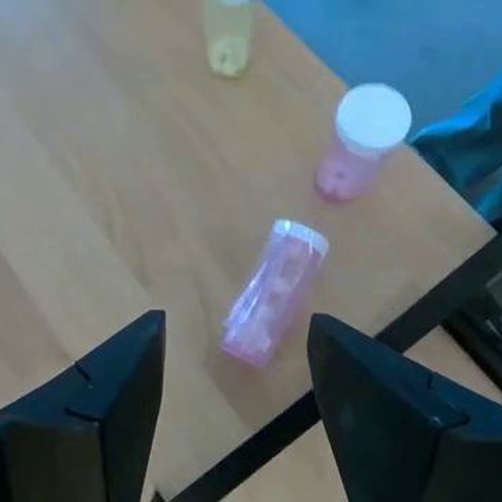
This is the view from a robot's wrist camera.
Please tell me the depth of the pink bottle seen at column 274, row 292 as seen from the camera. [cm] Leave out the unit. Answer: 20.5
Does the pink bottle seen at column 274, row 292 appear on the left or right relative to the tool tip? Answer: right
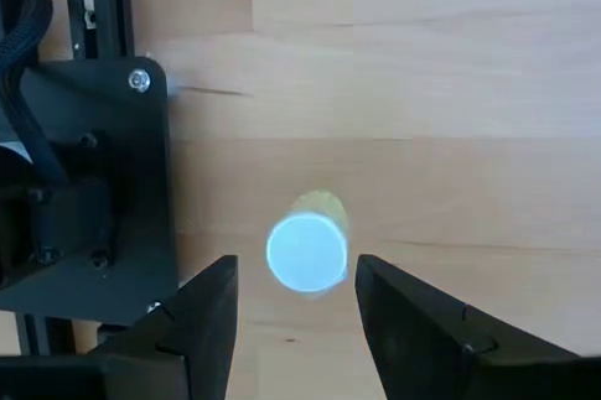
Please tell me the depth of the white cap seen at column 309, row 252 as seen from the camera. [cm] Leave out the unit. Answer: 13.1
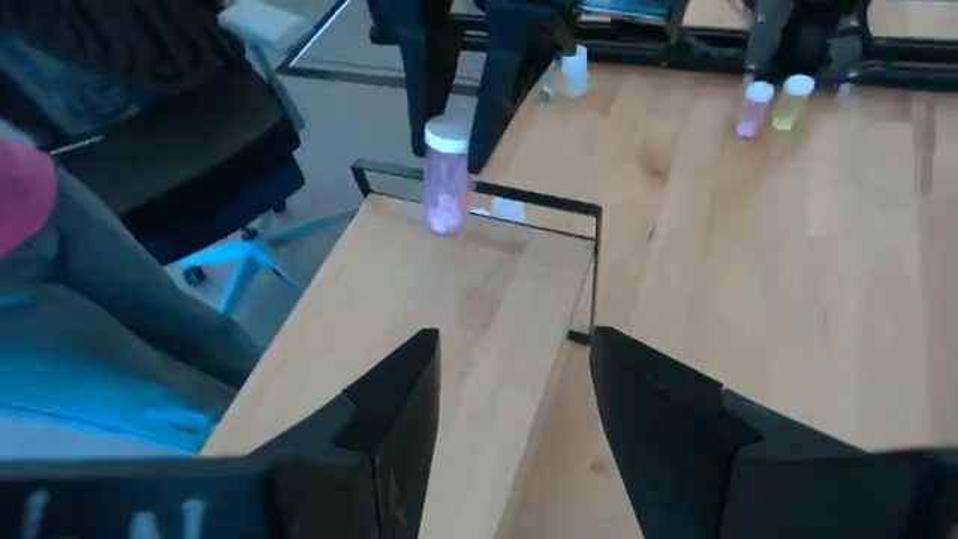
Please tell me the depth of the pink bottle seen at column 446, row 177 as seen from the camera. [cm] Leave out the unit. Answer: 25.0
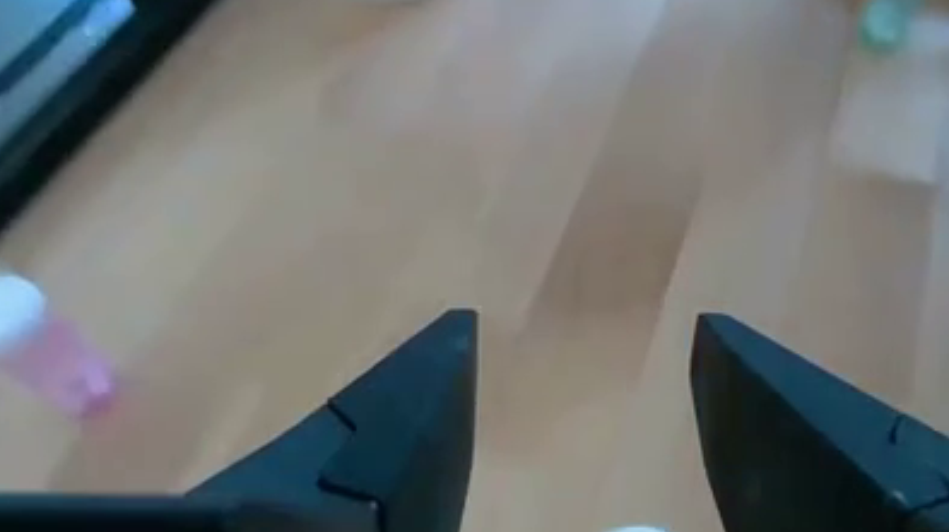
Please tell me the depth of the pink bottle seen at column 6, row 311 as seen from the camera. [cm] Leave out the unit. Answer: 25.4
